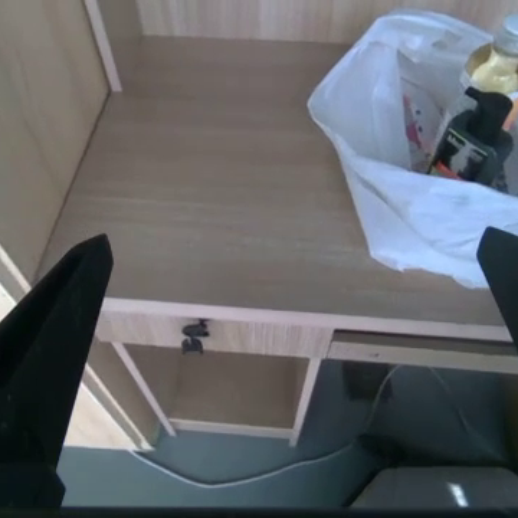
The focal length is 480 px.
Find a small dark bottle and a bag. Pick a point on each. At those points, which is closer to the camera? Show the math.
Small dark bottle: pixel (474, 148), depth ≈ 46.4 cm
Bag: pixel (384, 95), depth ≈ 57.2 cm
Comparison: 46.4 < 57.2
Closer: small dark bottle
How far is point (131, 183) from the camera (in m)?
0.56
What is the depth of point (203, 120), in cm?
62.2
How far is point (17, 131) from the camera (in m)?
0.44
